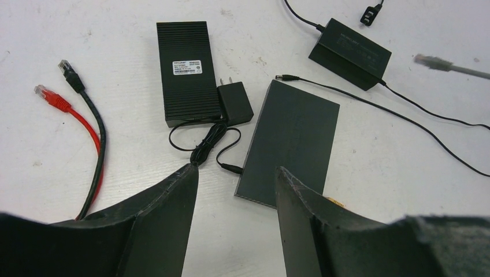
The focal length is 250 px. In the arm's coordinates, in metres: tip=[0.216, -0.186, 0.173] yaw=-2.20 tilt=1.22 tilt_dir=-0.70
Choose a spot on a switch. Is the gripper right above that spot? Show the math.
Switch: pixel (292, 141)
Where the gripper would land: (214, 198)
Offset right in the picture ≈ 0.090 m
Offset up in the picture ≈ 0.070 m
Picture right, in the arm's axes = (cos(yaw), sin(yaw)) = (cos(-2.20), sin(-2.20)) = (-0.589, -0.808)
Picture up, in the arm's axes = (-sin(yaw), cos(yaw)) = (0.808, -0.589)
Move = offset right × picture right + offset up × picture up = 0.090 × (-0.589, -0.808) + 0.070 × (0.808, -0.589) = (0.004, -0.114) m
New position = tip + move = (0.216, -0.186) + (0.004, -0.114) = (0.220, -0.300) m
Length of the move = √(0.004² + (-0.114)²) = 0.114 m
Lined up (within 0.02 m)? 0.114 ≥ 0.02, so no
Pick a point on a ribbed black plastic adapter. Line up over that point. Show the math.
Ribbed black plastic adapter: pixel (186, 69)
Where the gripper would land: (214, 198)
Offset right in the picture ≈ -0.045 m
Offset up in the picture ≈ 0.157 m
Picture right, in the arm's axes = (cos(yaw), sin(yaw)) = (cos(-2.20), sin(-2.20)) = (-0.589, -0.808)
Picture up, in the arm's axes = (-sin(yaw), cos(yaw)) = (0.808, -0.589)
Move = offset right × picture right + offset up × picture up = -0.045 × (-0.589, -0.808) + 0.157 × (0.808, -0.589) = (0.153, -0.056) m
New position = tip + move = (0.216, -0.186) + (0.153, -0.056) = (0.369, -0.242) m
Length of the move = √(0.153² + (-0.056)²) = 0.163 m
Already lined up (within 0.02 m)? 0.163 ≥ 0.02, so no
